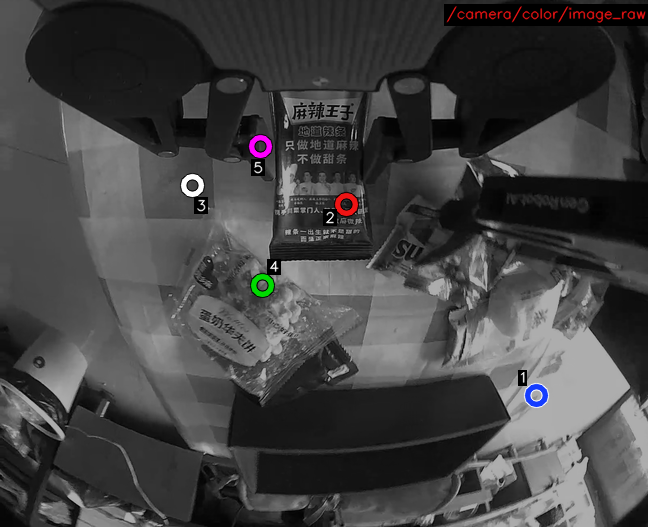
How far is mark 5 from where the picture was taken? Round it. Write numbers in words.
ten centimetres
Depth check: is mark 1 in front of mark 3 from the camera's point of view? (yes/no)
no
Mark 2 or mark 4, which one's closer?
mark 2
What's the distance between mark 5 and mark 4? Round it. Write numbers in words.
ten centimetres
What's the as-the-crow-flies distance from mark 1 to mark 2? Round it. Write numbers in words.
forty-six centimetres
